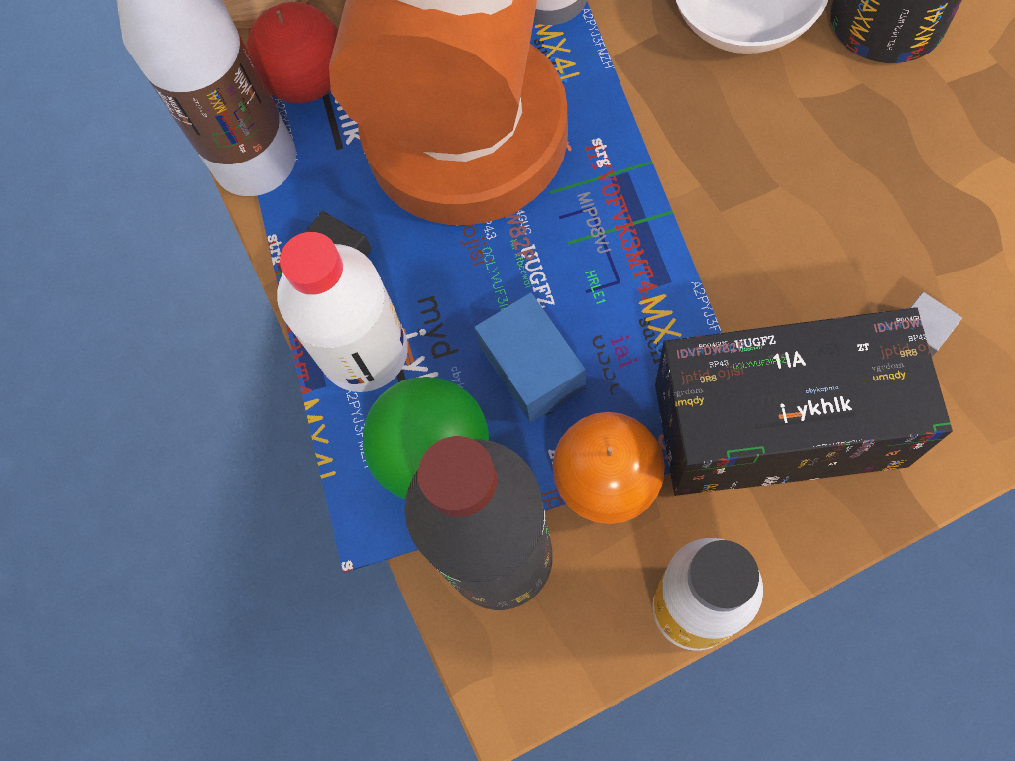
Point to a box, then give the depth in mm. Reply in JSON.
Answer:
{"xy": [799, 401], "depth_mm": 498}

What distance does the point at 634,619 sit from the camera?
542 mm

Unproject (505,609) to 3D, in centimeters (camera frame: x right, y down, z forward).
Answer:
(-0.1, 13.1, 54.6)

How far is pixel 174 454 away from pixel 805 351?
1.043 meters

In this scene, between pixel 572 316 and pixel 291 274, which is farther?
pixel 572 316

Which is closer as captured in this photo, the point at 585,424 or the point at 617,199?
the point at 585,424

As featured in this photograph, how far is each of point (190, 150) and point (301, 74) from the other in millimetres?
961

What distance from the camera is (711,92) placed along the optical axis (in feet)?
2.155

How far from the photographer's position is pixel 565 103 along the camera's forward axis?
2.042 ft

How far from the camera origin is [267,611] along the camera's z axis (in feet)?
4.100

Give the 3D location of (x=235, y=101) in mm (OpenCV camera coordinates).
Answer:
(-163, -167, 570)

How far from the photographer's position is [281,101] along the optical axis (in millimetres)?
680

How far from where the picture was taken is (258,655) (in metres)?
1.232

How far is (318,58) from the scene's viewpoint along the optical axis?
63.2 cm

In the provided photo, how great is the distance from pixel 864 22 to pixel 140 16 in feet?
1.465

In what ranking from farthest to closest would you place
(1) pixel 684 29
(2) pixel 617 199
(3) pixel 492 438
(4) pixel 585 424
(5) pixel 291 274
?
(1) pixel 684 29
(2) pixel 617 199
(3) pixel 492 438
(4) pixel 585 424
(5) pixel 291 274

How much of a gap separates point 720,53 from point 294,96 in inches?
11.66

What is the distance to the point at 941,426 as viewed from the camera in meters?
0.488
